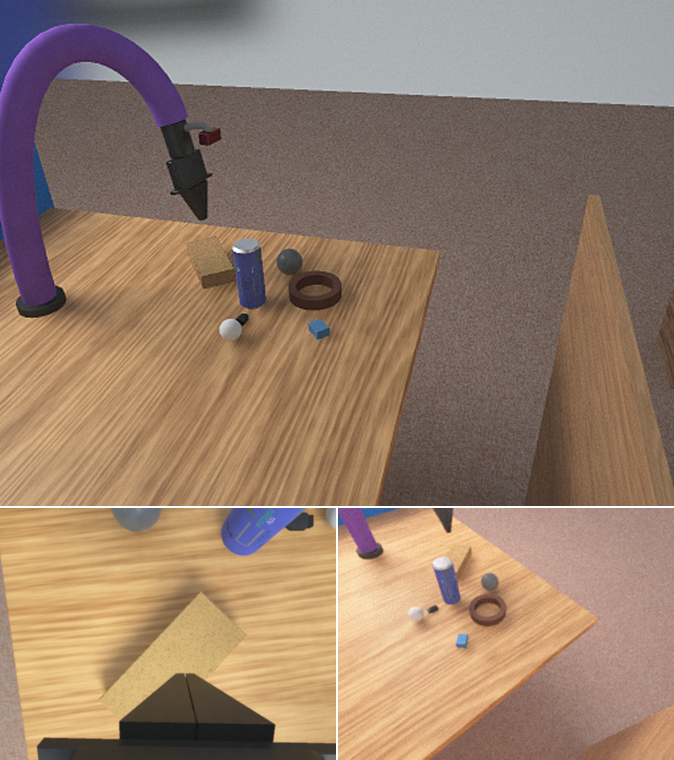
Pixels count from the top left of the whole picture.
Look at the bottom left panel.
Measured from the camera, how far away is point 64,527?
0.921 feet

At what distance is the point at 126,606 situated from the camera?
28.4 centimetres

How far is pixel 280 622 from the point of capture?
29.0 centimetres

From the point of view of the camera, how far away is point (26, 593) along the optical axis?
28.0 cm

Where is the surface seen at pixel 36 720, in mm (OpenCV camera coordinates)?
(-157, 103, 281)

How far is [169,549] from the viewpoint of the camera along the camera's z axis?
0.285 metres

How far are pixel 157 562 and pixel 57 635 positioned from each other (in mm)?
148

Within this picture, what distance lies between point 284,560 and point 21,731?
1260 millimetres

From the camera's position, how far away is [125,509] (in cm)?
23.4

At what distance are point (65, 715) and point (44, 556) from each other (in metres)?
0.191

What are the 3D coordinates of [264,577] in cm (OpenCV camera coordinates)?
(11.8, -6.9, 28.9)

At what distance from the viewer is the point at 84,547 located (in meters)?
0.282

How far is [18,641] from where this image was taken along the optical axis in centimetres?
28.0
